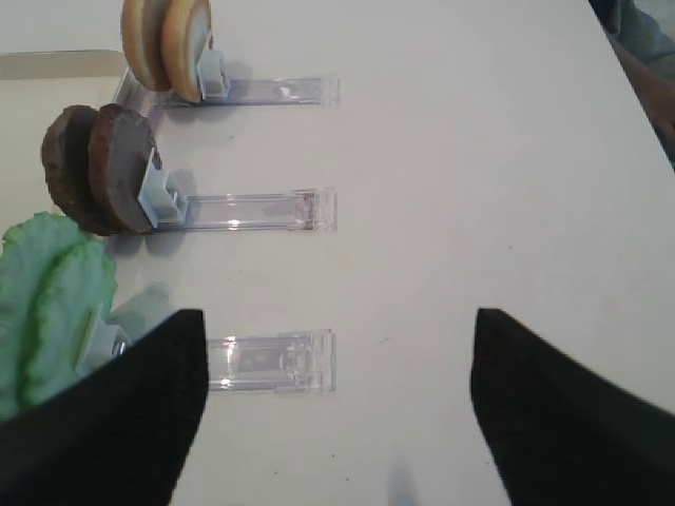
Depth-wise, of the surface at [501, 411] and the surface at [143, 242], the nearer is the surface at [501, 411].
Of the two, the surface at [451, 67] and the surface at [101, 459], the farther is the surface at [451, 67].
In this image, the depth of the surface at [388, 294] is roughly 34.5 centimeters.
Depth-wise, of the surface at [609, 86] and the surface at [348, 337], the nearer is the surface at [348, 337].
